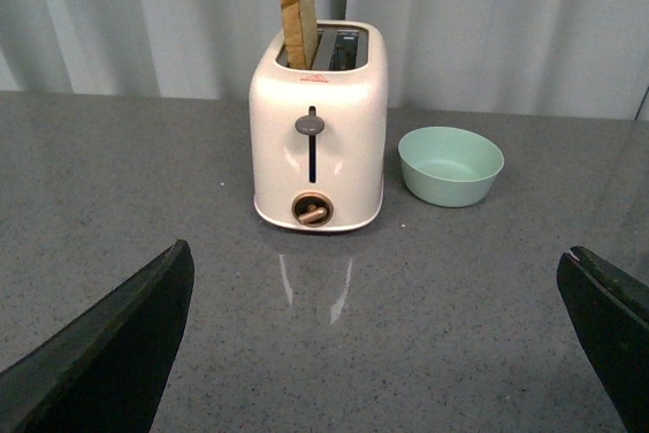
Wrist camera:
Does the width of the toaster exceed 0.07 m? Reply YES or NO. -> YES
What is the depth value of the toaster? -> 0.377 m
